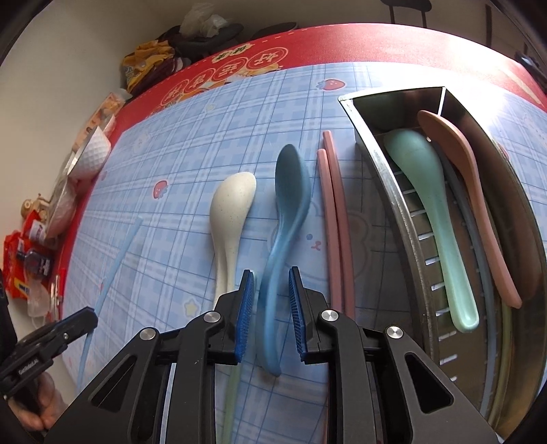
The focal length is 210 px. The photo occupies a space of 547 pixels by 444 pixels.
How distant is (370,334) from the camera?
0.066m

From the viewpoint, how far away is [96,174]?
1.227 ft

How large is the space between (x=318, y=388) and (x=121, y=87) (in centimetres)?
118.2

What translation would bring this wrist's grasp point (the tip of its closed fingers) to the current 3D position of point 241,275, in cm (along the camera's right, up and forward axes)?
(-2.1, 0.3, 1.3)

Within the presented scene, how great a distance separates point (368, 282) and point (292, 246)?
0.053 metres

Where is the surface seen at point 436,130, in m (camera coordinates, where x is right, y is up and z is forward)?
(0.116, 0.067, 0.101)

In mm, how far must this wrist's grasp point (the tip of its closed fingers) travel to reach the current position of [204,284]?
55

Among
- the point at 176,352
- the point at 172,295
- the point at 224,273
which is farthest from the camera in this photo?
the point at 172,295

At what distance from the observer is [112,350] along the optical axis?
0.551 feet

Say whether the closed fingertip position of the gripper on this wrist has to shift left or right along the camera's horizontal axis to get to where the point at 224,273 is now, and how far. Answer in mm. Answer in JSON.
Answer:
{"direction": "left", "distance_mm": 32}

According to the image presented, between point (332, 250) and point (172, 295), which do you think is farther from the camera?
point (172, 295)

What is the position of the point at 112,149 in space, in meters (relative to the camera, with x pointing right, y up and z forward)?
(-0.393, 0.194, 0.392)

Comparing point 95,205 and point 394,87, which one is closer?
point 394,87

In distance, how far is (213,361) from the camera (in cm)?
6.1

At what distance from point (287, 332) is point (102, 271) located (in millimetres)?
267

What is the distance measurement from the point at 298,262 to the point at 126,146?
424 millimetres

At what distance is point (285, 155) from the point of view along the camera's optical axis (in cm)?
13.6

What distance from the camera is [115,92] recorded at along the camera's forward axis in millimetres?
529

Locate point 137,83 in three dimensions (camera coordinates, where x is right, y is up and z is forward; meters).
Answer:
(-0.508, 0.552, 0.552)

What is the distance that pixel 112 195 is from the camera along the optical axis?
283 millimetres

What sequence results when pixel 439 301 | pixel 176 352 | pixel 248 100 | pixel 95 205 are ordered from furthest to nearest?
1. pixel 95 205
2. pixel 248 100
3. pixel 439 301
4. pixel 176 352

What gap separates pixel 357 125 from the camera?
0.103m

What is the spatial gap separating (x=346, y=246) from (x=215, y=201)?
0.318ft

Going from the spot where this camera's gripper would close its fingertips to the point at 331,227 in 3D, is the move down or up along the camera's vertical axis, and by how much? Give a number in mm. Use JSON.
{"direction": "up", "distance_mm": 36}

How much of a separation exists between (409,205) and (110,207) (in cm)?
38.1

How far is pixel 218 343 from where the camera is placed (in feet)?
0.212

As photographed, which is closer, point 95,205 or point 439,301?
point 439,301
